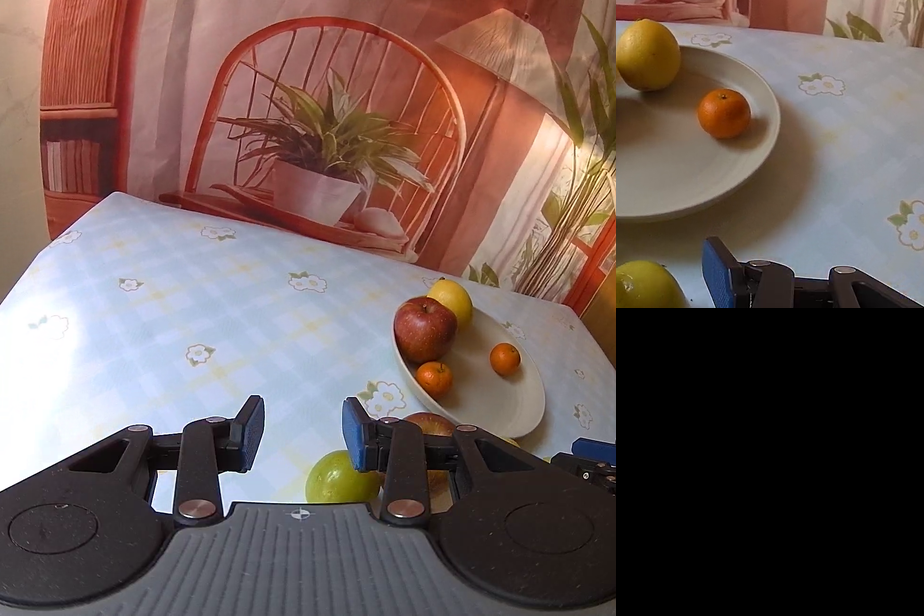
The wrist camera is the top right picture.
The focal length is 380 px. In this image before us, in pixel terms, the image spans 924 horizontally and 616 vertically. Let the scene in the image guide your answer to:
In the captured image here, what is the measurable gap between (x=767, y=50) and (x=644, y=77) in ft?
0.506

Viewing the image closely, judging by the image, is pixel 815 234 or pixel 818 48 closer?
pixel 815 234

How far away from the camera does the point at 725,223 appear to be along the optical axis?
237mm

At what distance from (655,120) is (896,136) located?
0.199 meters

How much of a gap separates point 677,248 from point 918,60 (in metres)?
0.353

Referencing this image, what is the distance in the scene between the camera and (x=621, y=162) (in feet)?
0.843

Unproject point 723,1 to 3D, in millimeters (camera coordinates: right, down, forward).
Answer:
(-57, -214, 521)

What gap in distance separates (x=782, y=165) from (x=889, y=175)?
0.273 ft

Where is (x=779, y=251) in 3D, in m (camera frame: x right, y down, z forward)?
(0.007, 0.057, 0.227)

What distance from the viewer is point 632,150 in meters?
0.267

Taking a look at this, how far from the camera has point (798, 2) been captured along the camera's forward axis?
1.729ft

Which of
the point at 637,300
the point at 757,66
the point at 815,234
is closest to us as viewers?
the point at 637,300

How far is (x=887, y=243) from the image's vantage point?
0.239 metres

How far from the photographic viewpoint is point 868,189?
0.891 feet

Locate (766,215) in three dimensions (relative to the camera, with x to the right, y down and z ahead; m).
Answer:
(-0.002, 0.038, 0.245)

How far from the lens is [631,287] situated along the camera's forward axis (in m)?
0.151

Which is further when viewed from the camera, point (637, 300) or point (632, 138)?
point (632, 138)

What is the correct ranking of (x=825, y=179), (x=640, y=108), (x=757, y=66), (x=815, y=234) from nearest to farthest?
(x=815, y=234) < (x=825, y=179) < (x=640, y=108) < (x=757, y=66)

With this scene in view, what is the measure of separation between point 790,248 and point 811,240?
1.5cm

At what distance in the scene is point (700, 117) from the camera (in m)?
0.277

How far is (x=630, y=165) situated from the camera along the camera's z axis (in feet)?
0.843

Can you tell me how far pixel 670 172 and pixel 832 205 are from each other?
0.111 meters

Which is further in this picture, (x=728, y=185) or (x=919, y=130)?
(x=919, y=130)
